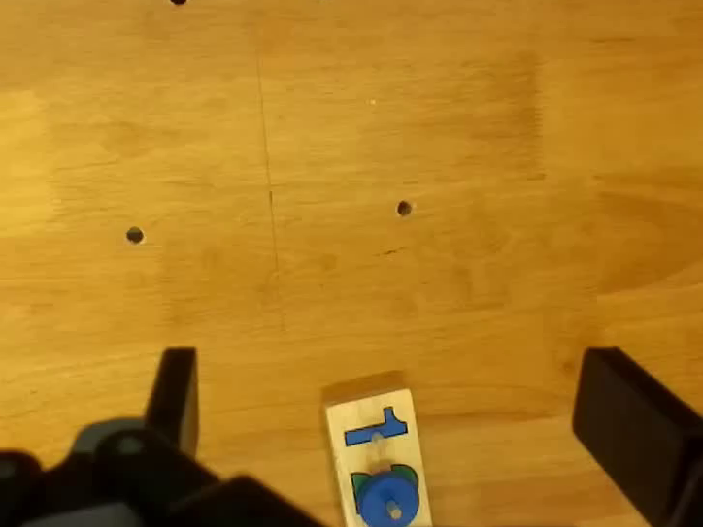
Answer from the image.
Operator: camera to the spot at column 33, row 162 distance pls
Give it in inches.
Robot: About 15.1 in
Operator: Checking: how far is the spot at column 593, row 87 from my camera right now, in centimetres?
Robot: About 45.6 cm
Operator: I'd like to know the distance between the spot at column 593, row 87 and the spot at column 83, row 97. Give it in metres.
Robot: About 0.301 m
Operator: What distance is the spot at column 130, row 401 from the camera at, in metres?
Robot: About 0.409 m
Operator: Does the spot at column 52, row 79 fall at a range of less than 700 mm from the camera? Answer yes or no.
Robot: Yes
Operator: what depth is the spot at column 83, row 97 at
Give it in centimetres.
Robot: About 38.7 cm
